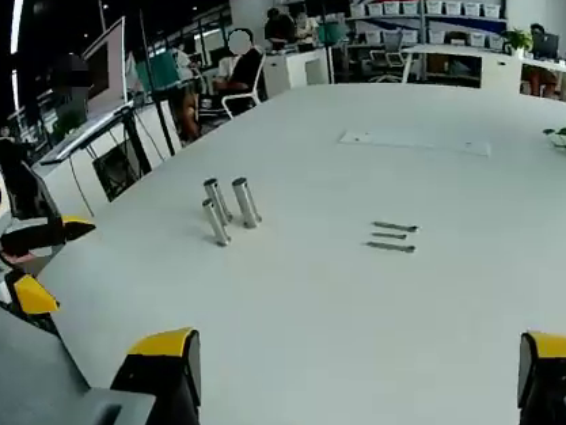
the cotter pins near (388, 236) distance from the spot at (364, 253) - 4 centimeters
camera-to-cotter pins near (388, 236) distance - 29 centimeters
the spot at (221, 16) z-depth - 508 centimeters
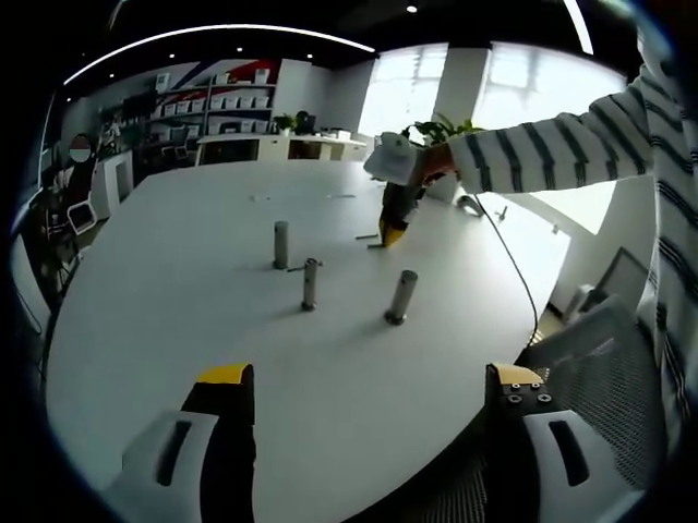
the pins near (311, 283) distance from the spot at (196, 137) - 516 centimeters
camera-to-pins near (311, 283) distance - 24 centimeters
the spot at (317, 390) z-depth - 18 centimeters
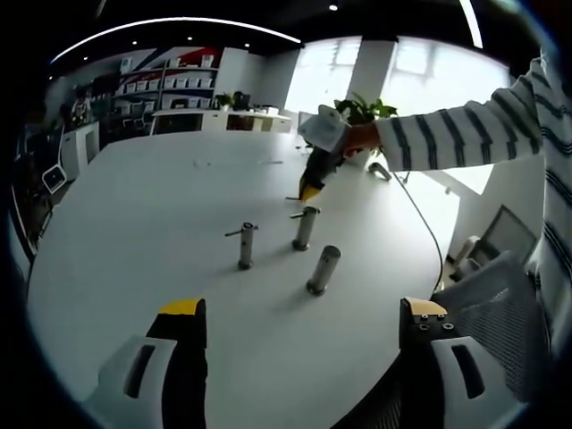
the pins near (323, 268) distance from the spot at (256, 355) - 12 centimeters
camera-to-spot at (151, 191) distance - 31 centimeters
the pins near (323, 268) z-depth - 20 centimeters
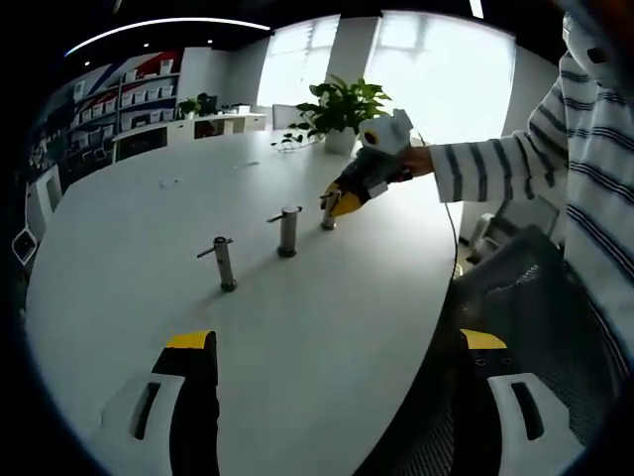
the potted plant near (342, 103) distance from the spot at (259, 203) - 64 centimeters
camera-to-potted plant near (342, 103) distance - 73 centimeters
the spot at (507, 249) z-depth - 21 centimeters
